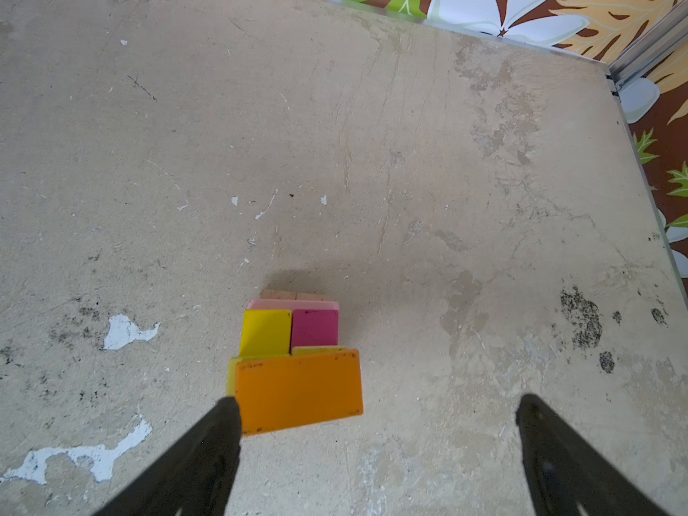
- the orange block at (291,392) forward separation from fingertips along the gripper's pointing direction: 4 centimetres
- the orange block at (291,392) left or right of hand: left
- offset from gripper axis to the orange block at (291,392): left by 4 centimetres; down by 4 centimetres
